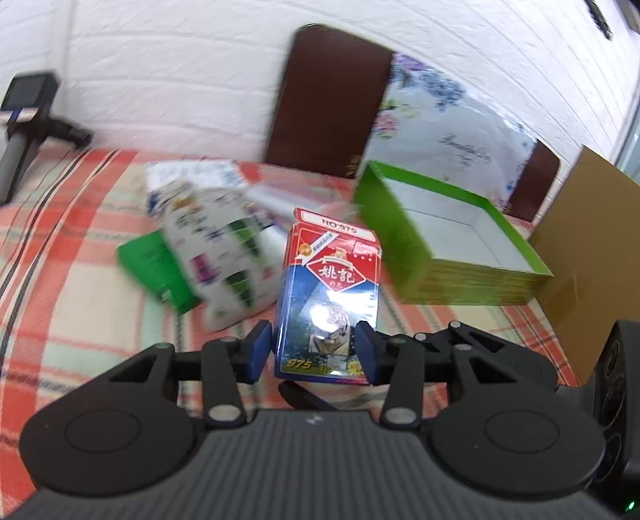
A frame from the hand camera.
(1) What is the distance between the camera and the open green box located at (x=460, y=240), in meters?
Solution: 0.467 m
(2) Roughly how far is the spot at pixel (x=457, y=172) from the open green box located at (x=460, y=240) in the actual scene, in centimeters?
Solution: 20.1 cm
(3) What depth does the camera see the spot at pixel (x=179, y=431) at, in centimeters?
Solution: 5.1 cm
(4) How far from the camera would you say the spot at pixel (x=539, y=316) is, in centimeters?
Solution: 37.1 cm
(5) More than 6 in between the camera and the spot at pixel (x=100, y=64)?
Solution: Yes
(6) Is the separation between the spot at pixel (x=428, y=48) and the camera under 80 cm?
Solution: Yes
